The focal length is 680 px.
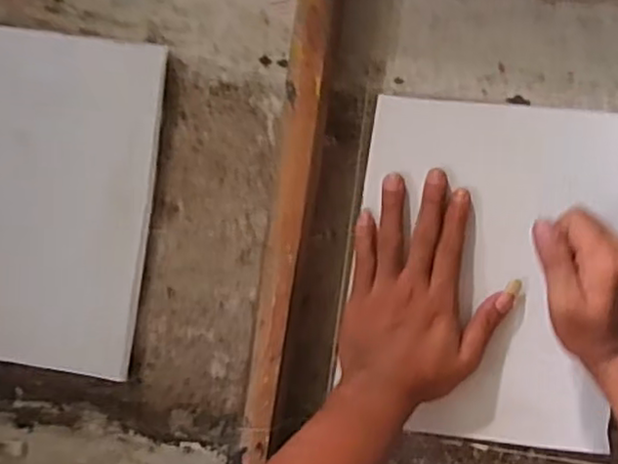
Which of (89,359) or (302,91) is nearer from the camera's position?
(302,91)

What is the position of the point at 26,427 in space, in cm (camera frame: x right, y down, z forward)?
(-23.3, 16.9, 63.0)

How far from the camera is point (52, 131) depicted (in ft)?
1.97

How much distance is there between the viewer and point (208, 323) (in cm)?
59.5

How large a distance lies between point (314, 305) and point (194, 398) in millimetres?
132

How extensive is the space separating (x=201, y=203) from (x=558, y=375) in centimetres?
32.6

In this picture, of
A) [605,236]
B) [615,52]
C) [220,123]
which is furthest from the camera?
[220,123]

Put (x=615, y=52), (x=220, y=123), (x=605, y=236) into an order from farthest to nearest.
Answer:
1. (x=220, y=123)
2. (x=615, y=52)
3. (x=605, y=236)

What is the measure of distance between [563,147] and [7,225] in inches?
17.95

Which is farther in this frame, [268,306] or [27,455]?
[27,455]

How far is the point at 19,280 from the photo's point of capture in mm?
619

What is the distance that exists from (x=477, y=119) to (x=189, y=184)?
9.55 inches

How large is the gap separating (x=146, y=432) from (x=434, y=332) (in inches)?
10.45

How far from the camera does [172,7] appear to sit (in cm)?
59.8

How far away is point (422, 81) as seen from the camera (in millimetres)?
553

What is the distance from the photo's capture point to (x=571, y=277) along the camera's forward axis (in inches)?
17.53

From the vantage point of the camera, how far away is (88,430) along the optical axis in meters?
0.62

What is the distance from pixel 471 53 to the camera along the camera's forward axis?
540mm

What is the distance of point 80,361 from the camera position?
60.7cm

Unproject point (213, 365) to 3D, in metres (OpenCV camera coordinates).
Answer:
(-0.076, 0.114, 0.596)

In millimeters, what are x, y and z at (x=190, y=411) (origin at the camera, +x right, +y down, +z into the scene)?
(-96, 154, 601)

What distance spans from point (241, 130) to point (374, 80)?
0.12m

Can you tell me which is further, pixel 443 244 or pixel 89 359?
pixel 89 359
